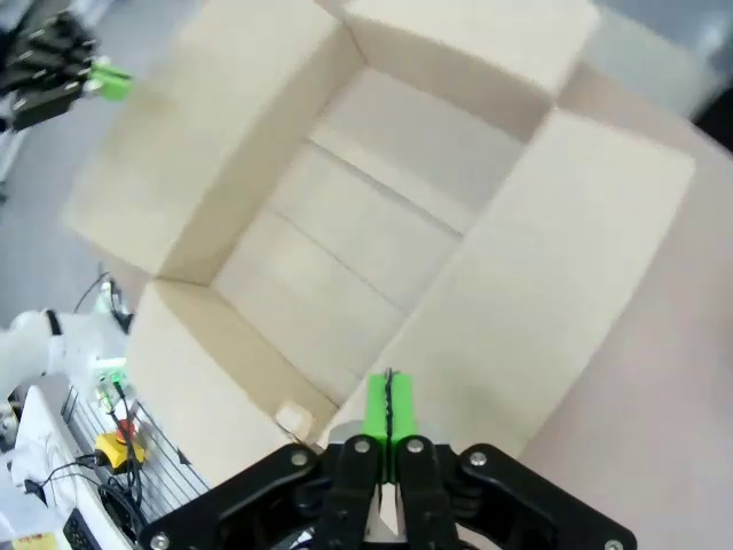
> Does the box at [573, 253] lie farther from the camera than pixel [276, 152]?
Nope
> Does pixel [678, 450] lie farther from the camera than pixel [367, 146]?
Nope
> Does pixel [190, 339] lie farther from the camera than pixel [480, 227]?
Yep
> Camera-to-pixel [551, 180] range in millimetres? A rough figure will do.
281
> pixel [523, 329] further than 140 millimeters from cam
Yep
